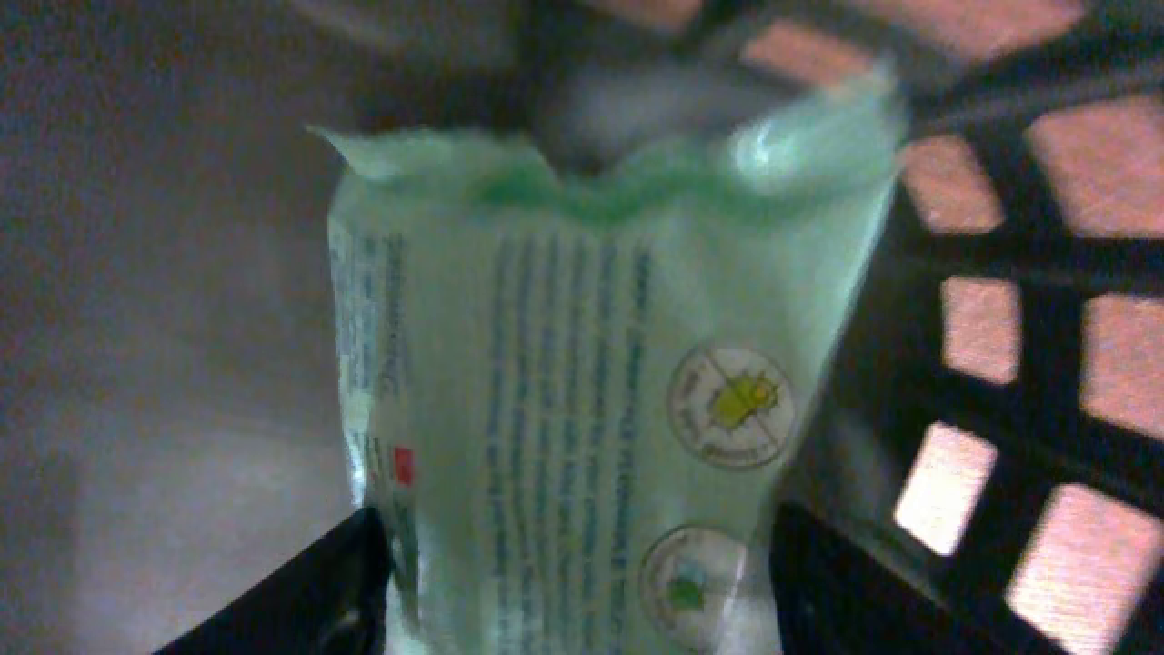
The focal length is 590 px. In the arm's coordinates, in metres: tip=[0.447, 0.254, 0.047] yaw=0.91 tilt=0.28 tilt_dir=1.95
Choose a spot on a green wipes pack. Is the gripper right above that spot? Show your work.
Green wipes pack: pixel (592, 321)
Going straight down, the gripper lands at: (578, 538)
Gap right in the image ≈ 0.001 m
Gap up in the image ≈ 0.038 m
Image right, in the arm's axes = (cos(yaw), sin(yaw)) = (cos(0.91), sin(0.91)) = (0.614, 0.790)
Image up, in the arm's axes = (-sin(yaw), cos(yaw)) = (-0.790, 0.614)
Move = gap right · image right + gap up · image up = 0.001 · (0.614, 0.790) + 0.038 · (-0.790, 0.614) = (-0.029, 0.024) m
Target = tip + move = (0.447, 0.254) + (-0.029, 0.024) = (0.418, 0.278) m
Length of the move = √((-0.029)² + 0.024²) = 0.038 m
Lined up (within 0.02 m)? 0.038 ≥ 0.02, so no
